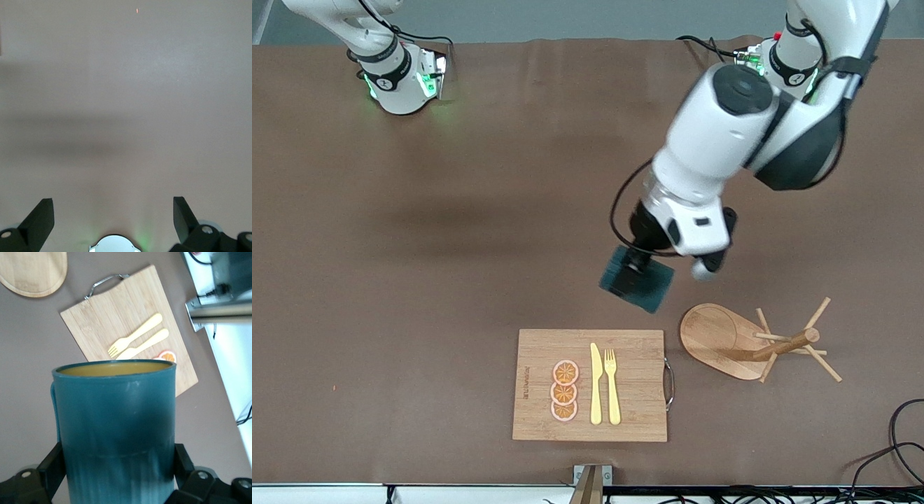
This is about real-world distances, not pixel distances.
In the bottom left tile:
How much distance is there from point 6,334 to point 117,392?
40.8 centimetres

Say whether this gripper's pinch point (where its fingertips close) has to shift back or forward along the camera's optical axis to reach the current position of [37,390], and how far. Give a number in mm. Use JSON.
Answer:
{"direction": "forward", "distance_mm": 294}

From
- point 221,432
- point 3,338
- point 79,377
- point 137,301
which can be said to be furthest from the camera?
point 221,432

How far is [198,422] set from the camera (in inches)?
25.13

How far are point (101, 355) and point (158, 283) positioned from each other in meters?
0.21

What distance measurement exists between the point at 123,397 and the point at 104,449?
29mm

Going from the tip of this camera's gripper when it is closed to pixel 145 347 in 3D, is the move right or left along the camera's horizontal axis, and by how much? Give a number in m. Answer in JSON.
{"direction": "right", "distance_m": 0.051}

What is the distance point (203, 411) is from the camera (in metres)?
0.63

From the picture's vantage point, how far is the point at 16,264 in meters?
0.39

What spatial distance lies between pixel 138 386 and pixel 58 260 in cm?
41.2

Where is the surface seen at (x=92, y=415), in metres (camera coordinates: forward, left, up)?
(0.098, 0.016, -0.018)

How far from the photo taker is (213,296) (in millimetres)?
544

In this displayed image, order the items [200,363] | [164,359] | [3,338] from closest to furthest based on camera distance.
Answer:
1. [3,338]
2. [164,359]
3. [200,363]

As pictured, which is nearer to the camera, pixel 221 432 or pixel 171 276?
pixel 171 276

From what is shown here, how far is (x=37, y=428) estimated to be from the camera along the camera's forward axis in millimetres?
477

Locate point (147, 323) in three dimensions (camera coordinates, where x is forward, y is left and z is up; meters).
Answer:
(0.482, -0.051, 0.129)

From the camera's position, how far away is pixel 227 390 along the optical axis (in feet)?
2.14

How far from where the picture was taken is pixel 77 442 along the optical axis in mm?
107

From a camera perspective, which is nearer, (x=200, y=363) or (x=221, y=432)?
(x=200, y=363)

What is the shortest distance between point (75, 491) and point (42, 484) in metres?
0.02

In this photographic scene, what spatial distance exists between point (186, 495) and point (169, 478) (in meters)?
0.04

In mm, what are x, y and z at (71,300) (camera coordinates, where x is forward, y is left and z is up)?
(439, 117, 164)

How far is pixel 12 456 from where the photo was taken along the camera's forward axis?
0.47 m

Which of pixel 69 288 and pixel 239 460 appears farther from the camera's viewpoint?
pixel 239 460

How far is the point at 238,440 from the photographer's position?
724mm

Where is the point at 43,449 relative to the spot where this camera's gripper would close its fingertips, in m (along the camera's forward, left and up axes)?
(0.330, 0.194, -0.108)

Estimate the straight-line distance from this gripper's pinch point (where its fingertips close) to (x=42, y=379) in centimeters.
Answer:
35.0
